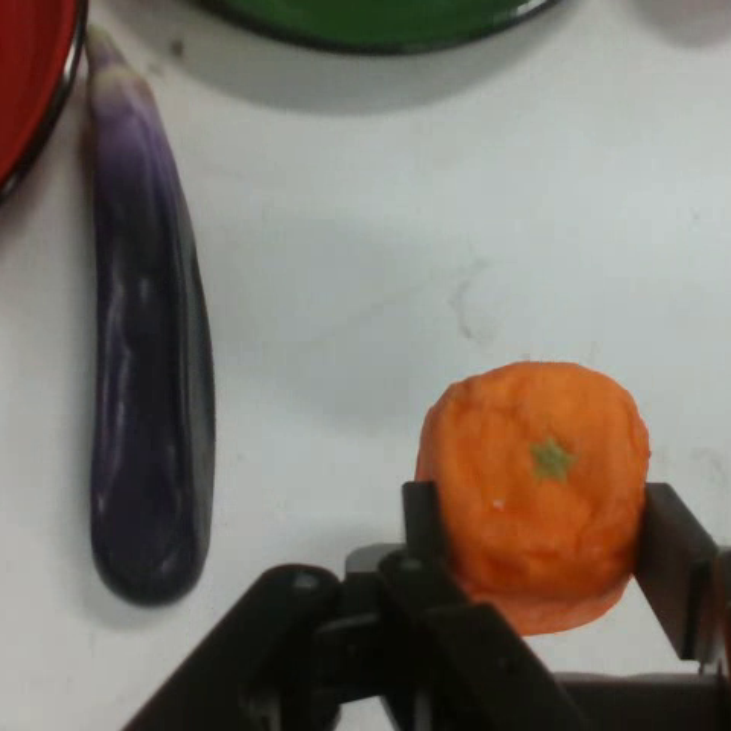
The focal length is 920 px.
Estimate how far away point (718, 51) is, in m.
0.364
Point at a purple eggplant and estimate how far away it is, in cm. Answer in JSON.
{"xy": [151, 478], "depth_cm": 29.6}
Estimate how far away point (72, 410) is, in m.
0.337
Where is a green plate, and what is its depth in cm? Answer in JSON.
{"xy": [355, 26], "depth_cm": 33.8}
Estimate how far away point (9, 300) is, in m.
0.343
